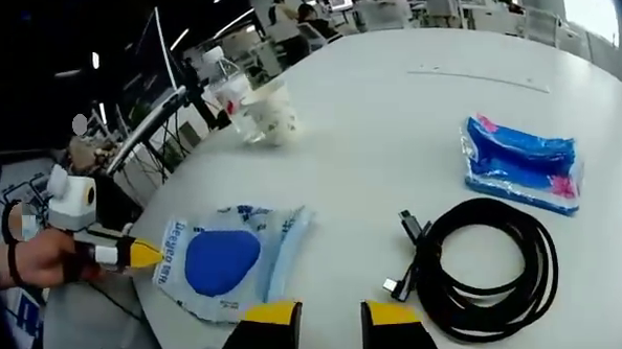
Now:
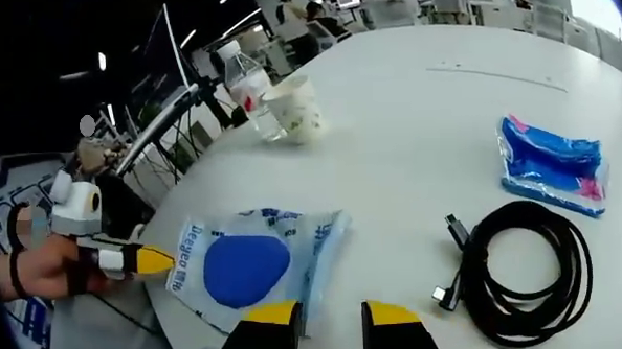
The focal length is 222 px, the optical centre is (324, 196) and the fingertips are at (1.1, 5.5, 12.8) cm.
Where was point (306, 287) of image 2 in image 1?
[271, 276]
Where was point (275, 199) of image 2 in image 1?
[251, 196]
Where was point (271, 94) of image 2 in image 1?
[251, 98]
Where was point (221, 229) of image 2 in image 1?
[201, 225]
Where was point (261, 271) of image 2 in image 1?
[234, 262]
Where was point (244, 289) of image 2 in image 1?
[219, 280]
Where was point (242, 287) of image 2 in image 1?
[217, 278]
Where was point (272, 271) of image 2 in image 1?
[244, 262]
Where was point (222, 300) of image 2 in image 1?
[200, 290]
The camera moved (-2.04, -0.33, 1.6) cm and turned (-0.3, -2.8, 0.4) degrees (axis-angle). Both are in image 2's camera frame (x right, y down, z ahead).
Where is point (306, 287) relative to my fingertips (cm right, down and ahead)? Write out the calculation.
Same point in image 1: (271, 276)
Lens distortion: too large to triangulate
Estimated depth: about 15.4 cm
Right of the camera: about -1.3 cm
Down from the camera: about 6.7 cm
Offset = (right, down, depth) - fingertips = (-1.3, 6.7, 15.4) - (1.1, 5.5, 12.8) = (-2.4, 1.2, 2.6) cm
Between the fingers? no
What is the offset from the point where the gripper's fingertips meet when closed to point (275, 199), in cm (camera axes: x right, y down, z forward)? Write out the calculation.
Same point in image 1: (251, 196)
Lens distortion: too large to triangulate
Estimated depth: about 24.8 cm
Right of the camera = (x - centre x) * depth / focal length = (275 - 324) * 24.8 / 222 = -5.5 cm
Down from the camera = (y - centre y) * depth / focal length = (199 - 196) * 24.8 / 222 = 0.3 cm
Offset = (right, down, depth) - fingertips = (-5.5, 0.3, 24.8) - (1.1, 5.5, 12.8) = (-6.6, -5.2, 12.0) cm
Between the fingers? no
